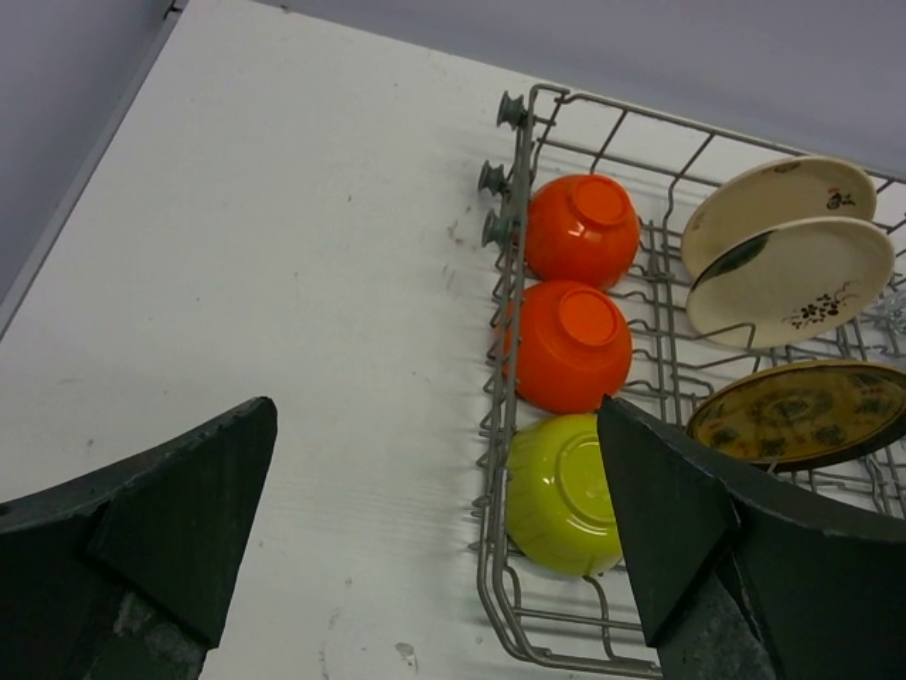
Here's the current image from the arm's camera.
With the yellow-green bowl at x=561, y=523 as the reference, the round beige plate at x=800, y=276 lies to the right in the picture.
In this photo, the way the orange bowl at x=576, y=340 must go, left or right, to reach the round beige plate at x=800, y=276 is right.
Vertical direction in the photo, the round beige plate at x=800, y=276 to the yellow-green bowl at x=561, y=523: down.
